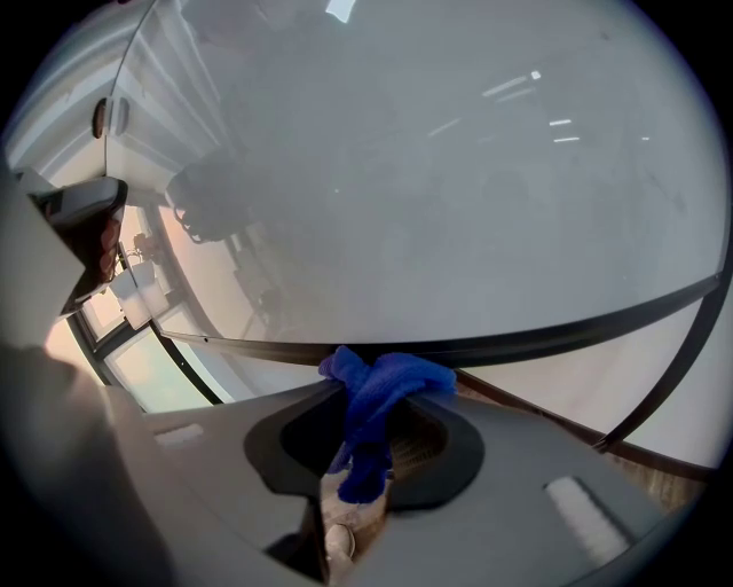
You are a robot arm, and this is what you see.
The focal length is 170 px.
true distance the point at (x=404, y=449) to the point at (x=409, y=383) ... 41 mm.
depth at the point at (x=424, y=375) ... 87 mm.
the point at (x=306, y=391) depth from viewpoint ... 80 mm.
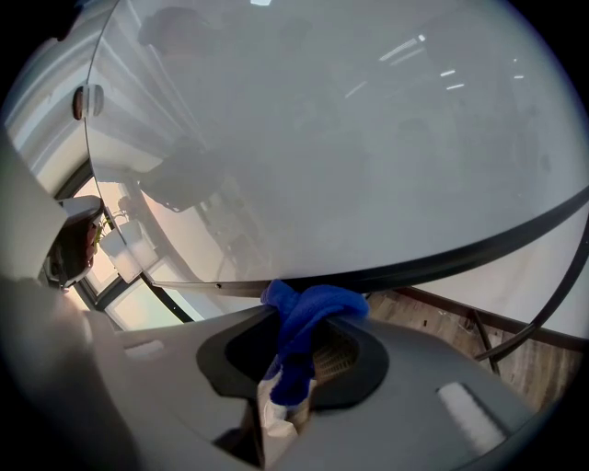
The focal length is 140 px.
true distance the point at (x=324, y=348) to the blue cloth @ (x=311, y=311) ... 30 mm.
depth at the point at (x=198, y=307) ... 614 mm.
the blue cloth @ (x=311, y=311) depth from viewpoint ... 86 mm.
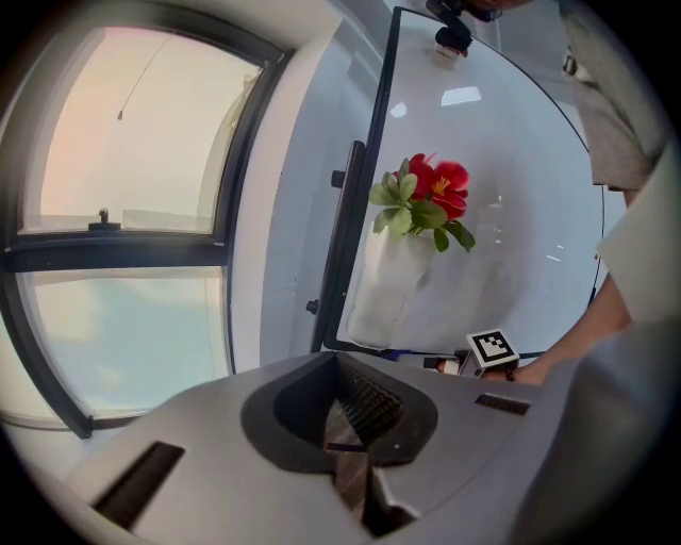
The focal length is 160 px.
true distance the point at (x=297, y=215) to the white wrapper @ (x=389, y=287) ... 288 mm.
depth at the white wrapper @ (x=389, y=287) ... 175 mm.
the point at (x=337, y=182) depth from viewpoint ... 214 mm.
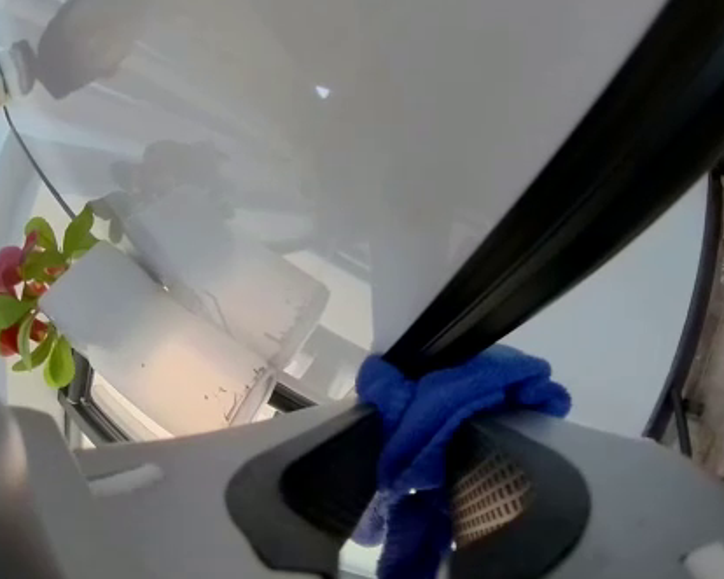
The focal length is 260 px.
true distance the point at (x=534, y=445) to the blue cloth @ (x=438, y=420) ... 34 mm.
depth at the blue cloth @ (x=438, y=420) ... 86 mm.
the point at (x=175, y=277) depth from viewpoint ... 140 mm.
